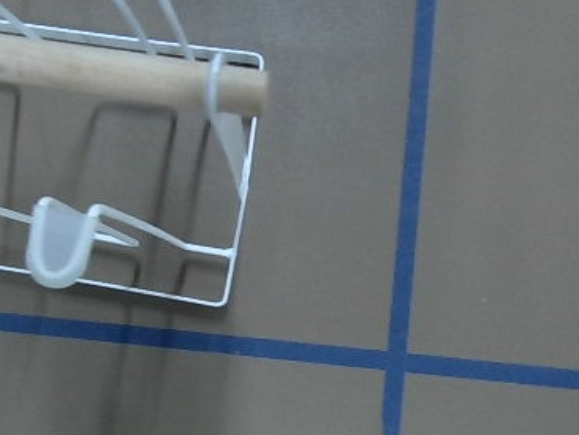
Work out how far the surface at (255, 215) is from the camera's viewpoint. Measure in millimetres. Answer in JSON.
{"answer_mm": 380}
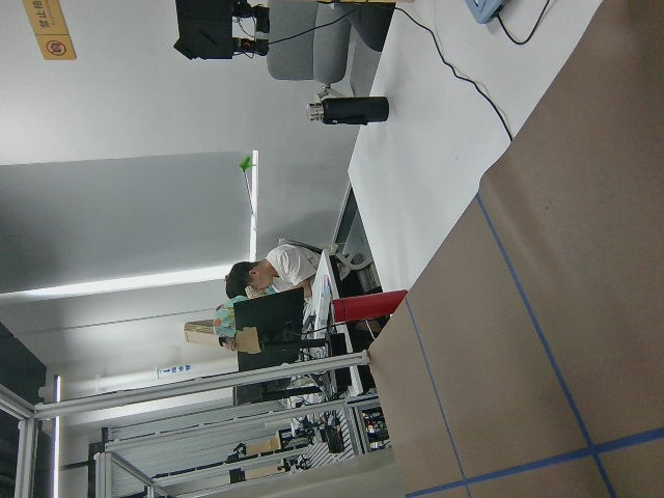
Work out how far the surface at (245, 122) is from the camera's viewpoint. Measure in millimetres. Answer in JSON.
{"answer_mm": 3075}
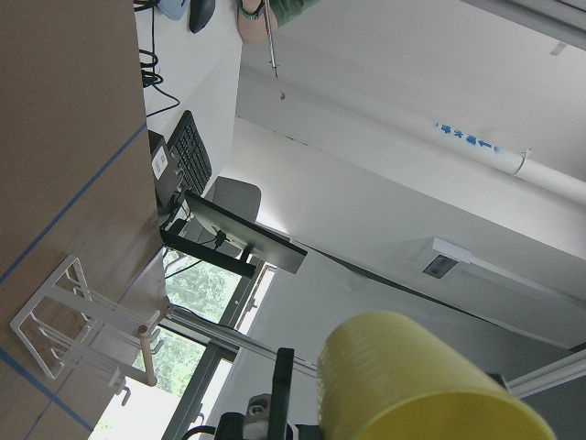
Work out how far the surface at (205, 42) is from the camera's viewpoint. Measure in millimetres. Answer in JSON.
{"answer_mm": 1087}
